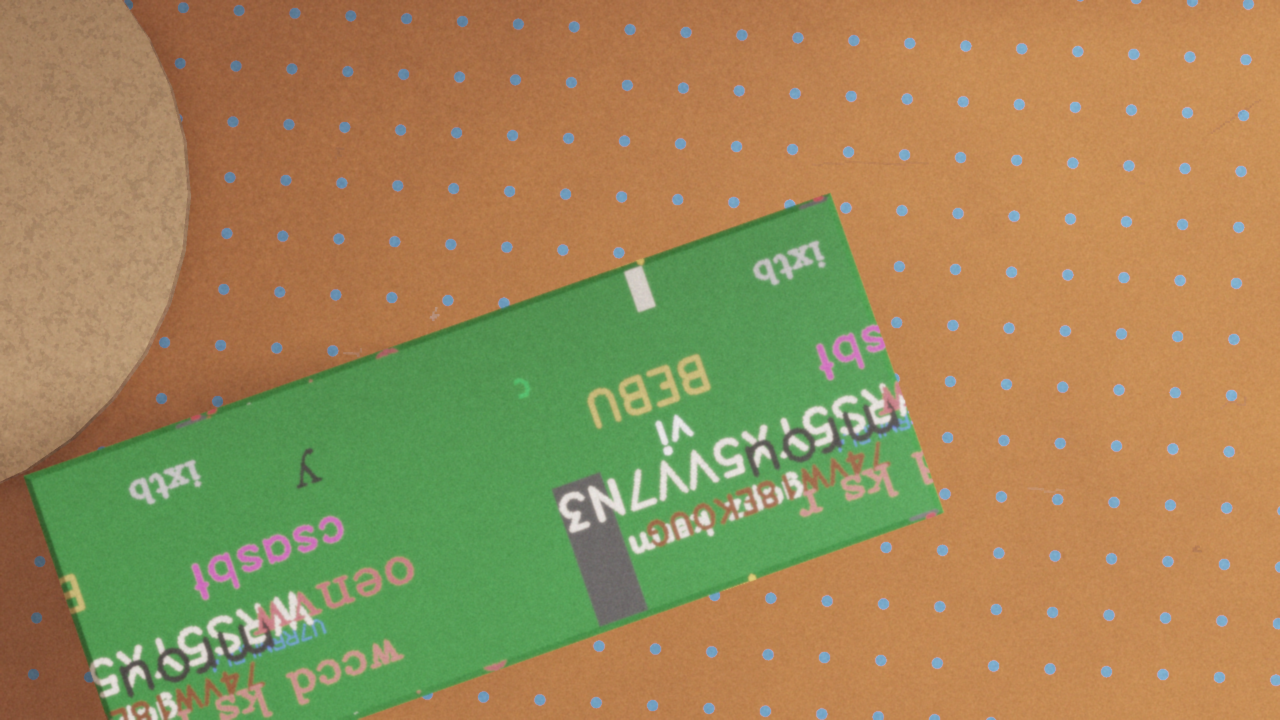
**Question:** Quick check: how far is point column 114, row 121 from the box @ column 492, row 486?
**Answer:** 18.1 cm

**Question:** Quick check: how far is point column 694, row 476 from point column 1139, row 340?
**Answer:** 17.8 cm

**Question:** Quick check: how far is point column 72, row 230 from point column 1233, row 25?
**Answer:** 18.5 cm

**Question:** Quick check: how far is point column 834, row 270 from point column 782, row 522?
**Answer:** 2.9 cm

